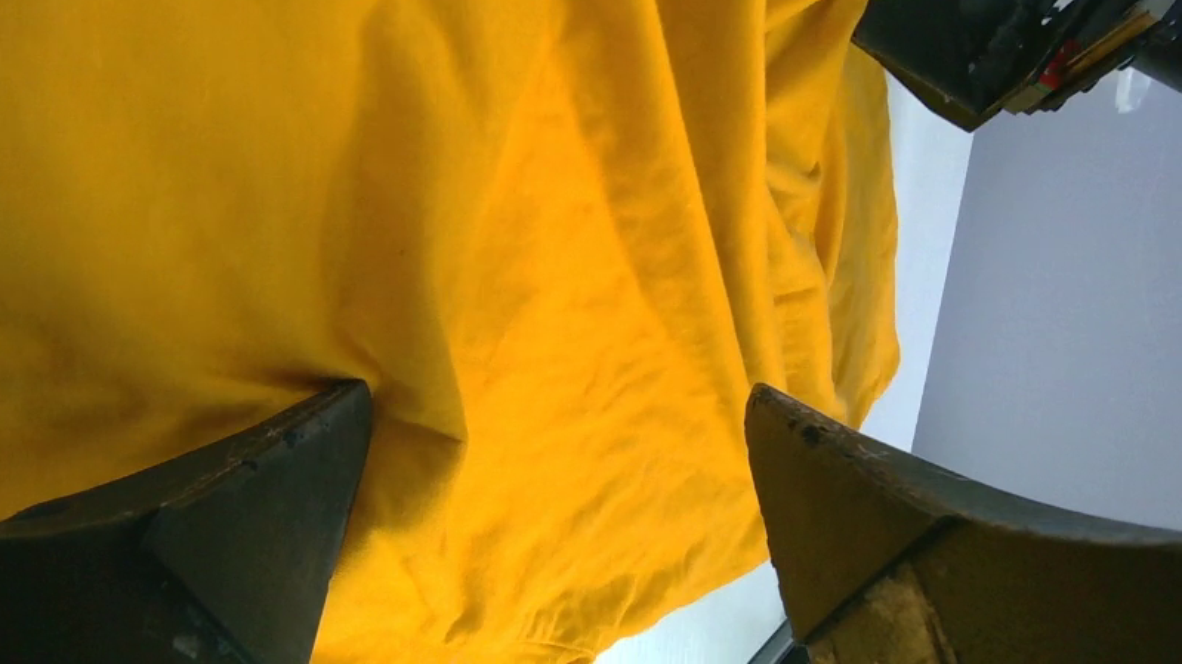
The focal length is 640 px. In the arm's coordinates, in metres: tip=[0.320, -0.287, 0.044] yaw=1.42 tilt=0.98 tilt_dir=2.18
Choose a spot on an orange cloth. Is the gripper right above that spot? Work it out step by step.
Orange cloth: at (487, 182)
Going straight down, the gripper lands at: (457, 363)
Error right in the picture ≈ 0.007 m
Error up in the picture ≈ 0.049 m
Picture right, in the arm's axes = (cos(yaw), sin(yaw)) = (cos(1.42), sin(1.42)) = (0.150, 0.989)
Picture up, in the arm's axes = (-sin(yaw), cos(yaw)) = (-0.989, 0.150)
Move = error right * picture right + error up * picture up = 0.007 * (0.150, 0.989) + 0.049 * (-0.989, 0.150) = (-0.047, 0.014) m
New position = tip + move = (0.320, -0.287) + (-0.047, 0.014) = (0.273, -0.273) m
Distance to move = sqrt((-0.047)^2 + 0.014^2) = 0.049 m
Lined up (within 0.02 m)? 0.049 >= 0.02, so no
